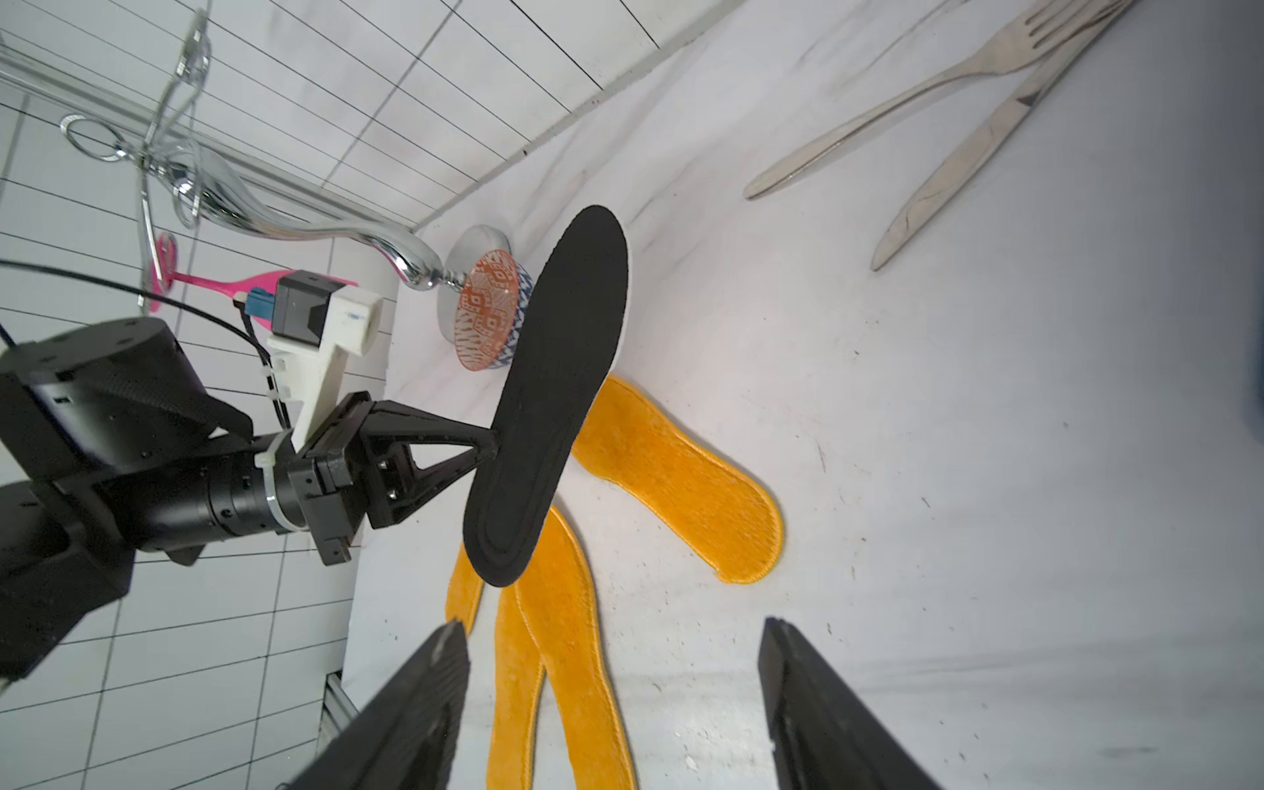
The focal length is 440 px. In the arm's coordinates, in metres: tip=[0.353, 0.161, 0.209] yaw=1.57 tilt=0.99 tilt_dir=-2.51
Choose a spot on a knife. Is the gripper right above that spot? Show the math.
Knife: pixel (972, 155)
Spot straight below the gripper: (865, 581)
Error right in the image ~ 0.080 m
Error up in the image ~ 0.198 m
Image right, in the arm's axes = (cos(yaw), sin(yaw)) = (cos(1.57), sin(1.57)) = (0.001, 1.000)
Image up, in the arm's axes = (-sin(yaw), cos(yaw)) = (-1.000, 0.001)
Move = error right * image right + error up * image up = 0.080 * (0.001, 1.000) + 0.198 * (-1.000, 0.001) = (-0.198, 0.080) m
Target = tip + move = (0.353, 0.161) + (-0.198, 0.080) = (0.155, 0.241) m
Length of the move = sqrt((-0.198)**2 + 0.080**2) = 0.214 m
Lined up (within 0.02 m)? 0.214 >= 0.02, so no
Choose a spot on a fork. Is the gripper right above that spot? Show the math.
Fork: pixel (1042, 28)
Spot straight below the gripper: (865, 581)
Error right in the image ~ 0.116 m
Error up in the image ~ 0.245 m
Image right, in the arm's axes = (cos(yaw), sin(yaw)) = (cos(1.57), sin(1.57)) = (0.001, 1.000)
Image up, in the arm's axes = (-sin(yaw), cos(yaw)) = (-1.000, 0.001)
Move = error right * image right + error up * image up = 0.116 * (0.001, 1.000) + 0.245 * (-1.000, 0.001) = (-0.245, 0.116) m
Target = tip + move = (0.353, 0.161) + (-0.245, 0.116) = (0.108, 0.277) m
Length of the move = sqrt((-0.245)**2 + 0.116**2) = 0.271 m
Lined up (within 0.02 m)? 0.271 >= 0.02, so no
